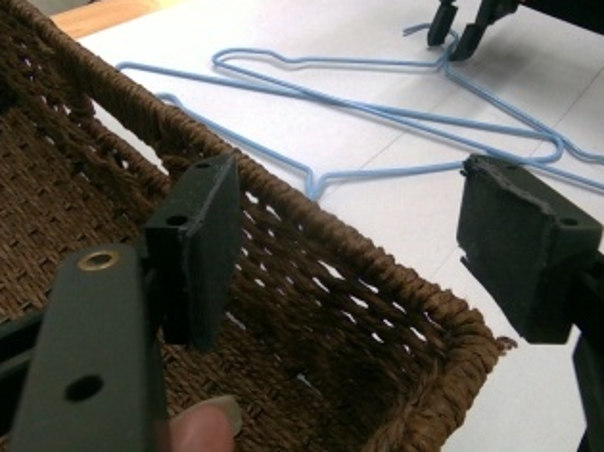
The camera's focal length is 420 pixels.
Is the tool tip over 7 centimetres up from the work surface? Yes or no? Yes.
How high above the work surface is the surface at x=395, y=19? About 0.0 centimetres.
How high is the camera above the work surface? About 22.2 centimetres.
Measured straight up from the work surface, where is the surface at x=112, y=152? About 5.9 centimetres.
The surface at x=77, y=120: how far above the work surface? About 6.1 centimetres.
